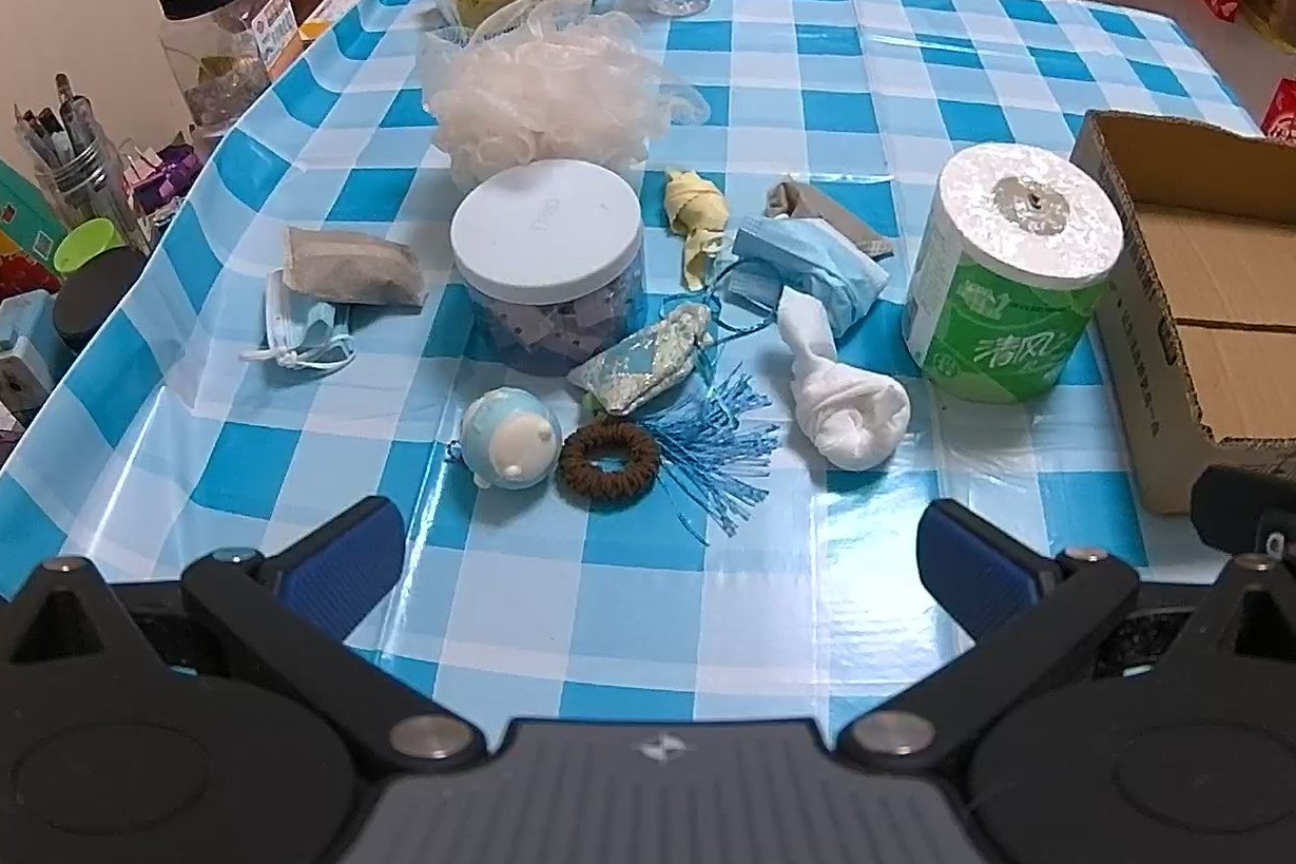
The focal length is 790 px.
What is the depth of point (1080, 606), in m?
0.08
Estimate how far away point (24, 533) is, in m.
0.27
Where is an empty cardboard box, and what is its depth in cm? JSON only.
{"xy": [1273, 296], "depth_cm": 40.6}
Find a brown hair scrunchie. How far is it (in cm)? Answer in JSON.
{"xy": [611, 452], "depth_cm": 37.2}
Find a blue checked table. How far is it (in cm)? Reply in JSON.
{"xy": [883, 560], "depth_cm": 33.3}
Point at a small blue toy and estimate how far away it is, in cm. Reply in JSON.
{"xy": [510, 439], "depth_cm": 33.7}
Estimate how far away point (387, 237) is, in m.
0.49
